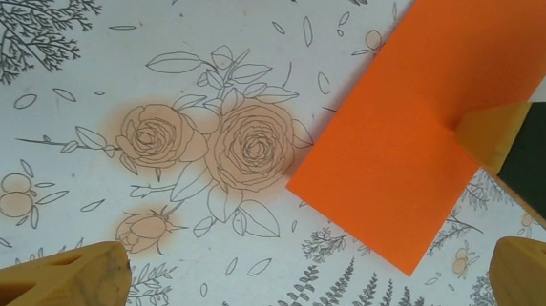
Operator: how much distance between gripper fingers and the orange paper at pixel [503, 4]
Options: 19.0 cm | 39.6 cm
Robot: 19.0 cm
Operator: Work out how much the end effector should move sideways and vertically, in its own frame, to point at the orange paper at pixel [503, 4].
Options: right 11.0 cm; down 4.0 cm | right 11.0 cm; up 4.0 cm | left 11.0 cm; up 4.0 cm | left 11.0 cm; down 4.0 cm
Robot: right 11.0 cm; up 4.0 cm
